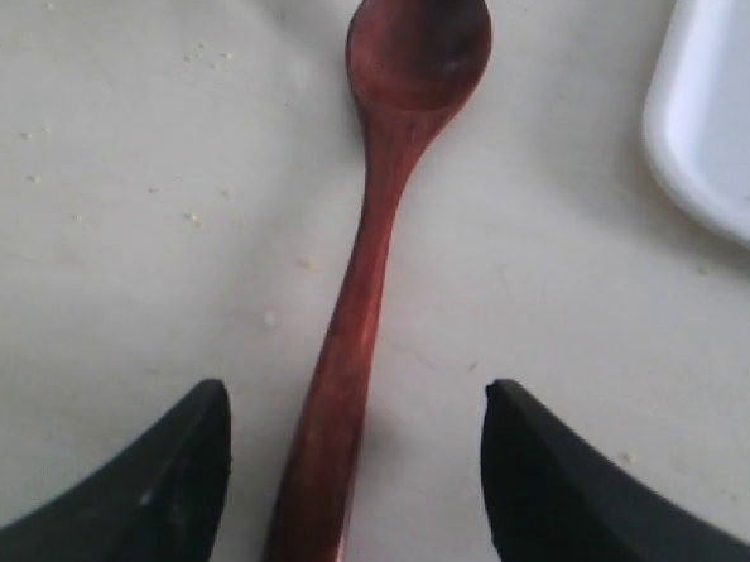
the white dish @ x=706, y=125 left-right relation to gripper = right
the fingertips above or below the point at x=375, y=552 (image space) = above
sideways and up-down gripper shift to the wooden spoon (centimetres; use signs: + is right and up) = [+1.9, +6.9]
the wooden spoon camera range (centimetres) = 19.3
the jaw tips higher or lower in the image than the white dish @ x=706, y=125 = lower
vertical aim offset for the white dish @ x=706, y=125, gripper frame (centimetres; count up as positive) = +4.3
